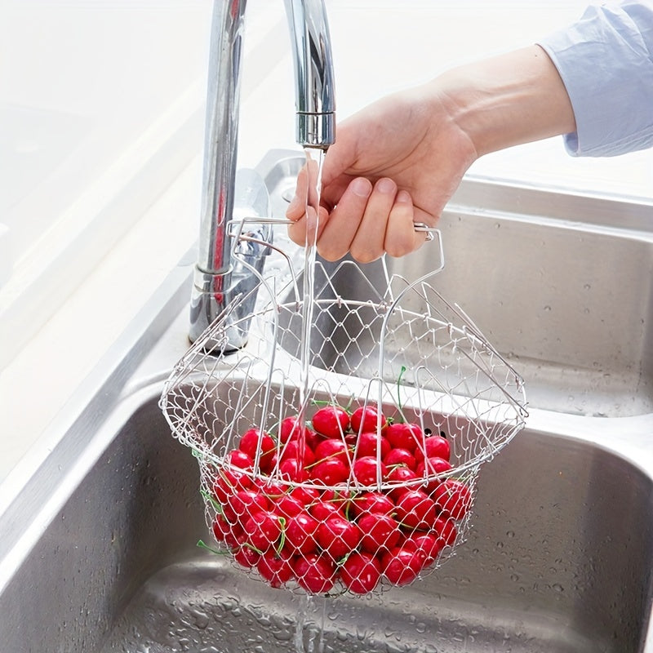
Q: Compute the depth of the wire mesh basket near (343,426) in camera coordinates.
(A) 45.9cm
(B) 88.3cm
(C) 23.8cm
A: (B)
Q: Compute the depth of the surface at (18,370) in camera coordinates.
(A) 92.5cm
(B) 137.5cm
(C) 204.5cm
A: (A)
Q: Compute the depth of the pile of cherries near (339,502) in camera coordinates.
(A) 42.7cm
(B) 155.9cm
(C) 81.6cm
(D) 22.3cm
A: (C)
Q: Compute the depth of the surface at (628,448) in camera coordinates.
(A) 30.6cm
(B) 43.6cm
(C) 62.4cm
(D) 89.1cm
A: (D)
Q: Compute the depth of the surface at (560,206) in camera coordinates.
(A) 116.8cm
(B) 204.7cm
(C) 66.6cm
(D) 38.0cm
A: (A)
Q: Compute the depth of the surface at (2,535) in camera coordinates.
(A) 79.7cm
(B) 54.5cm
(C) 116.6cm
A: (A)
